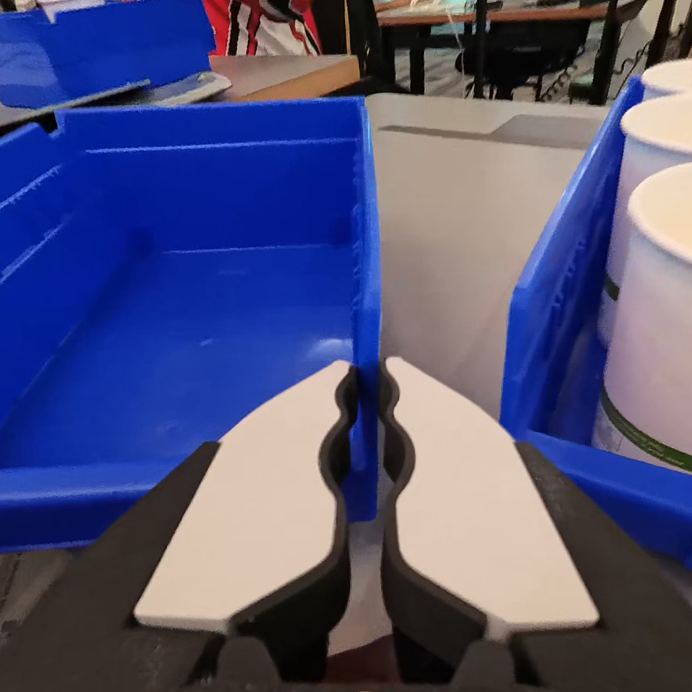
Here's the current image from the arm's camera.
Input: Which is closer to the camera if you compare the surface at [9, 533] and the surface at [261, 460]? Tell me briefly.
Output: The surface at [261, 460] is closer to the camera.
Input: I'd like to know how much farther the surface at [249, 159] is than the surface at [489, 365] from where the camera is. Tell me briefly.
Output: That's about 88 mm.
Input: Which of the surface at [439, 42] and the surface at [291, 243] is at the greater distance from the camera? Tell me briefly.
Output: The surface at [439, 42] is more distant.
